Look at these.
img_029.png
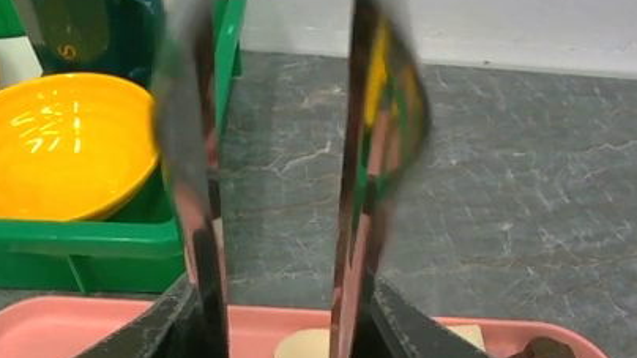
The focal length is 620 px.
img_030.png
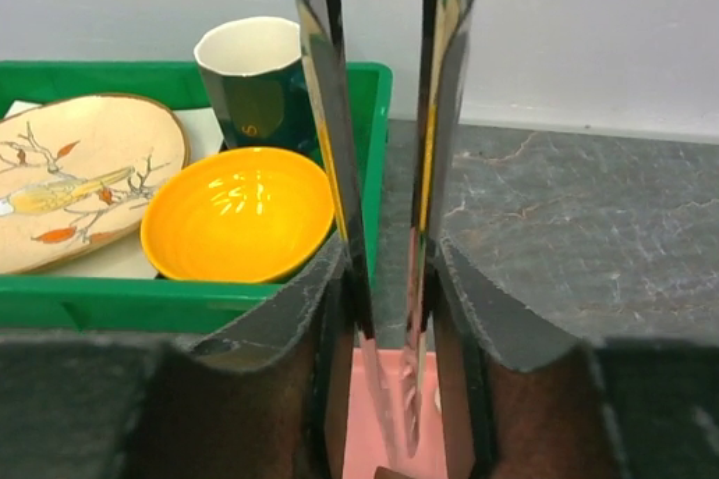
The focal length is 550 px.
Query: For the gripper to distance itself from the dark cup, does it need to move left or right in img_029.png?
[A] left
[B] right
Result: [B] right
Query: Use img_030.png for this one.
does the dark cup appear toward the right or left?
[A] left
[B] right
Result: [A] left
